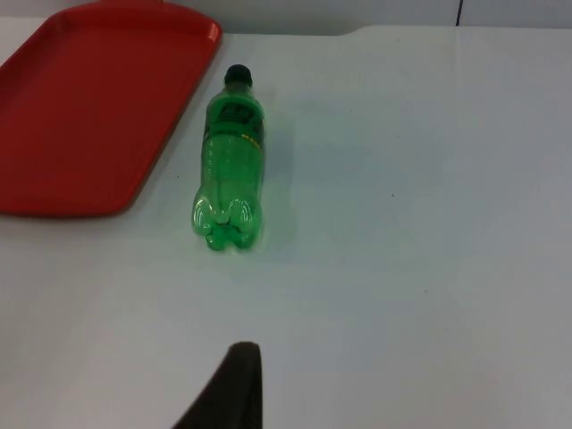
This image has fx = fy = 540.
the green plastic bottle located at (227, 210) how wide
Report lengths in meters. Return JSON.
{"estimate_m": 0.059}
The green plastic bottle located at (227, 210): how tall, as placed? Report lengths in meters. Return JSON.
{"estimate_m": 0.060}
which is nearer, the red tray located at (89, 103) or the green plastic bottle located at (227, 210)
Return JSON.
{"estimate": "green plastic bottle"}
